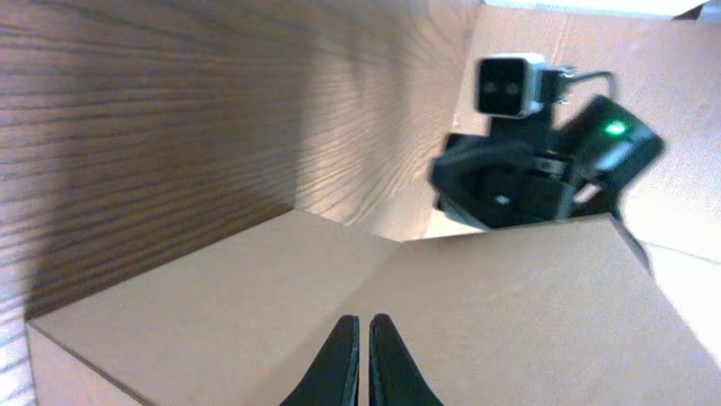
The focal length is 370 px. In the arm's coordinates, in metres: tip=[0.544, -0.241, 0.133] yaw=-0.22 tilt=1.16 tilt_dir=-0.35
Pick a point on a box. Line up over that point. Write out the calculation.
Box: at (539, 323)
Going straight down, the gripper lands at: (37, 208)
Gap right in the image ~ 0.055 m
Gap up in the image ~ -0.034 m
Image right, in the arm's axes = (cos(yaw), sin(yaw)) = (cos(-0.22), sin(-0.22)) = (0.976, -0.218)
Image up, in the arm's axes = (-sin(yaw), cos(yaw)) = (0.218, 0.976)
Move = gap right * image right + gap up * image up = 0.055 * (0.976, -0.218) + (-0.034) * (0.218, 0.976) = (0.046, -0.045) m
Target = tip + move = (0.544, -0.241) + (0.046, -0.045) = (0.590, -0.286) m
Length of the move = sqrt(0.046**2 + (-0.045)**2) = 0.064 m
Lined up to begin with (within 0.02 m)? 0.064 >= 0.02, so no
